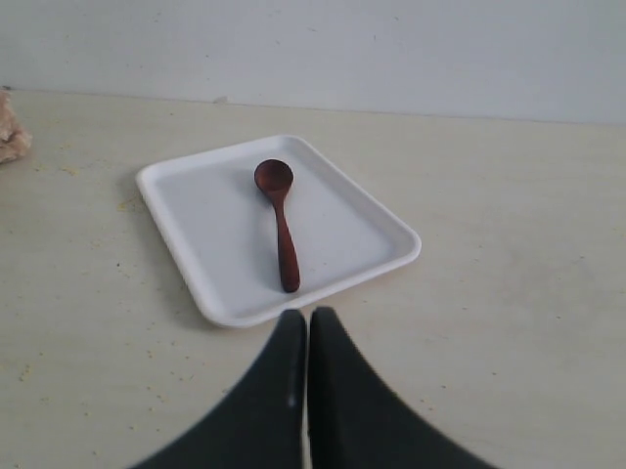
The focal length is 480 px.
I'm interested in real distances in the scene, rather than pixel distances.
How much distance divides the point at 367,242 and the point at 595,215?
23.2 centimetres

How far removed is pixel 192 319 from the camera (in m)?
0.357

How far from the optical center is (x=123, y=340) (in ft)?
1.118

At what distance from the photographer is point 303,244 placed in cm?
42.9

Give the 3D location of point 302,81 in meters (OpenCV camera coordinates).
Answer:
(-0.011, -0.180, 0.654)

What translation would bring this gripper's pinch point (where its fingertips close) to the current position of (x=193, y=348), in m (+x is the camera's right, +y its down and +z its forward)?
(-0.081, 0.062, 0.216)

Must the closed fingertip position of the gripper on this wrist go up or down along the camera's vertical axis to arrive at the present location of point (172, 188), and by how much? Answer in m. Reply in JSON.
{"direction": "up", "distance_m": 0.059}

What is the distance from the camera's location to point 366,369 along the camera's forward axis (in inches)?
3.44

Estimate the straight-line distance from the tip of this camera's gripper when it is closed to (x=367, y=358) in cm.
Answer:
22.6

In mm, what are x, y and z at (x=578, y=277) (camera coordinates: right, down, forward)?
(221, 52, 402)

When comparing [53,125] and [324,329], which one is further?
[53,125]

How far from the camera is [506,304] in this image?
0.375 m

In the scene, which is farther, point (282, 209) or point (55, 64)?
point (55, 64)

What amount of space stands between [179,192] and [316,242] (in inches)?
6.25

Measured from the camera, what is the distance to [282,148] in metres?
0.576

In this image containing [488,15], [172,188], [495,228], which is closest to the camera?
[495,228]

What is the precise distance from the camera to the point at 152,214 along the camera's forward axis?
0.450 m

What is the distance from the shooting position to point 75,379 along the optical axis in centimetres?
31.4

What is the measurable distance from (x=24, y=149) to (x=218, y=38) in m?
0.270

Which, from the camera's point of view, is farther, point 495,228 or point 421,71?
point 421,71

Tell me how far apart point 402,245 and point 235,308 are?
0.517 feet

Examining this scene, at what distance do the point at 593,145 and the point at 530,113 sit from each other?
0.086m

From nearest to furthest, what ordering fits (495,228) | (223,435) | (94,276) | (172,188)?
1. (223,435)
2. (94,276)
3. (495,228)
4. (172,188)

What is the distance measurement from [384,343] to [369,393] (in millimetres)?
274

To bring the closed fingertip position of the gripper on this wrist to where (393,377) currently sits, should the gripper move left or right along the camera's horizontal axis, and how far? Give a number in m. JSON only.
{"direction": "right", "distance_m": 0.055}

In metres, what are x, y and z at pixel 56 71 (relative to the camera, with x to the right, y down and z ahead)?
(-0.362, -0.202, 0.691)

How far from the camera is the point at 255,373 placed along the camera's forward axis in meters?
0.085
